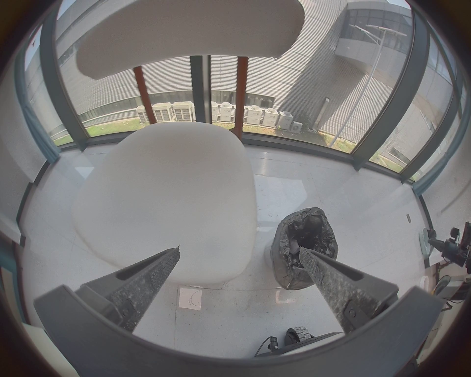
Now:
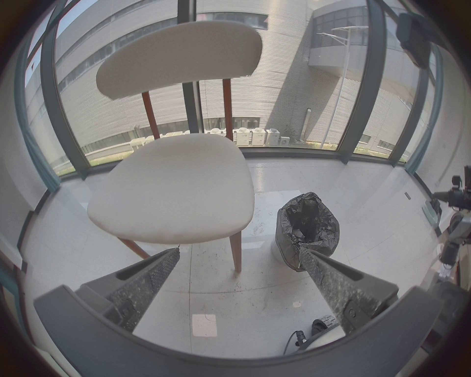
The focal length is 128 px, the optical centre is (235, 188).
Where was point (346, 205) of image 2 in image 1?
[348, 216]
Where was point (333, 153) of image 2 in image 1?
[346, 156]
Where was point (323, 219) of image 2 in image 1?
[323, 240]
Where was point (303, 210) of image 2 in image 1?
[305, 226]
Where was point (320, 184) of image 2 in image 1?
[327, 188]
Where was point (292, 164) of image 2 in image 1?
[302, 160]
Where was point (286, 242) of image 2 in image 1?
[280, 263]
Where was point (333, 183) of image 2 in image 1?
[341, 190]
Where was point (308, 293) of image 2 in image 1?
[291, 301]
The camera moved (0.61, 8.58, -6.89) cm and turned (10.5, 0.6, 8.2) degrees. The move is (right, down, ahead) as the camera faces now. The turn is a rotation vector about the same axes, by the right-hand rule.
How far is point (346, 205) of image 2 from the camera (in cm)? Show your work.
Same point in image 1: (348, 216)
Lens distortion: too large to triangulate
Depth by eye ≈ 73.2 cm
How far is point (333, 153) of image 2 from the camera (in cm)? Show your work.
Same point in image 1: (346, 156)
Lens distortion: too large to triangulate
Depth by eye ≈ 113.6 cm
